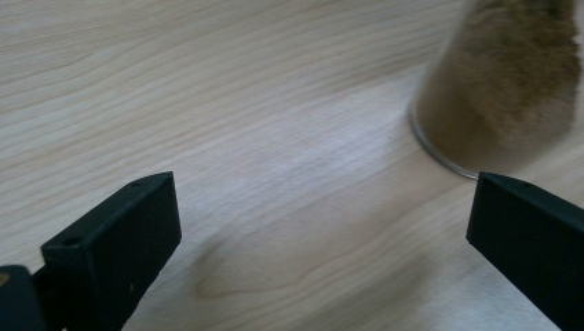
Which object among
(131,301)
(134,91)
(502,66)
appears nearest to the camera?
(131,301)

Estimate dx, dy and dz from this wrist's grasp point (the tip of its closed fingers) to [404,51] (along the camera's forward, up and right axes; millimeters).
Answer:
(2, 50, 33)

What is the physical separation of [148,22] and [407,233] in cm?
11.8

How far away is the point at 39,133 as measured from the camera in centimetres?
9.0

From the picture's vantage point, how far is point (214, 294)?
7.3 centimetres

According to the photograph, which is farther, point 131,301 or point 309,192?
point 309,192

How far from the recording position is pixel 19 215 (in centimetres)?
7.9

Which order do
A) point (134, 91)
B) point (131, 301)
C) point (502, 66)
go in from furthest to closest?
point (134, 91) → point (502, 66) → point (131, 301)

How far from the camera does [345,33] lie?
117mm

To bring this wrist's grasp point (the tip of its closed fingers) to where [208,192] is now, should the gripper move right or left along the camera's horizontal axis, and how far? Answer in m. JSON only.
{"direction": "left", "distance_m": 0.034}

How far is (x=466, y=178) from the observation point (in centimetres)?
9.0

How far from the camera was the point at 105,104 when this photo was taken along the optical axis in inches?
3.77

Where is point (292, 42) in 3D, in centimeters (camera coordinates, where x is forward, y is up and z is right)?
(11.3, 4.7, 0.1)

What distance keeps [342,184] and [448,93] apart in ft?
0.12

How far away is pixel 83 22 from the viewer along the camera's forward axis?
0.11 m

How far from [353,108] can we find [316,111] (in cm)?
1.3

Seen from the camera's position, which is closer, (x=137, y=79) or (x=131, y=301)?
(x=131, y=301)

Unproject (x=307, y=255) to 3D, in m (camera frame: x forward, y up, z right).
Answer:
(0.078, -0.024, 0.004)

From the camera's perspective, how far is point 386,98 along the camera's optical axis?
10.4 centimetres

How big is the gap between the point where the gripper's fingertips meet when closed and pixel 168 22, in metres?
0.08

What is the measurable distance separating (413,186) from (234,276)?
0.185 feet

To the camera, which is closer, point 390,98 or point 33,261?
point 33,261

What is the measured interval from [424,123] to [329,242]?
46 mm

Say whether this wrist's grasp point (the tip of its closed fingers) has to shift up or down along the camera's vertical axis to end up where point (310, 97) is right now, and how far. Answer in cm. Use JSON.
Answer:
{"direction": "up", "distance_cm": 3.0}

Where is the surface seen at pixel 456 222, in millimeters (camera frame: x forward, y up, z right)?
(83, -16, 47)

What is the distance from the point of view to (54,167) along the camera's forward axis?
8.5 cm

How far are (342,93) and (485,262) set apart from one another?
0.07m
